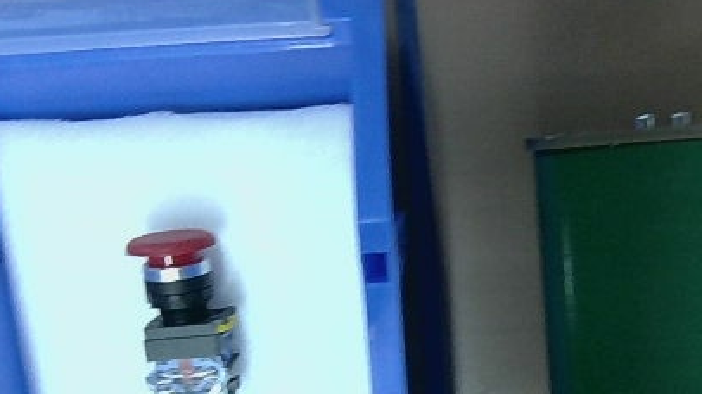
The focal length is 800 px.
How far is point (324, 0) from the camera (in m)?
0.307
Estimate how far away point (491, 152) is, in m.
0.377
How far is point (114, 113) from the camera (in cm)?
35.5
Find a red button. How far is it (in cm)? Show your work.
Pixel: (168, 249)
Edge pixels: (130, 253), (214, 243)
Span in the image = √((214 - 130)² + (253 - 243)²) = 85 px
Real span ≈ 3.5 cm
Distance = focal length × real span / span in the image = 800 × 3.5 / 85 = 32.9 cm
